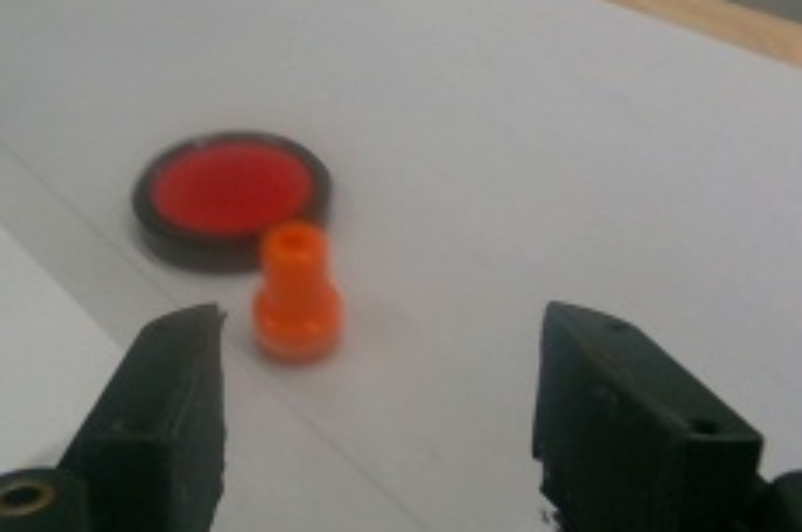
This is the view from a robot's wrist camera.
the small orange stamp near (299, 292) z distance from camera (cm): 21
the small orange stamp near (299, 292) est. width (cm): 2
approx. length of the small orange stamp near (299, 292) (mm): 40
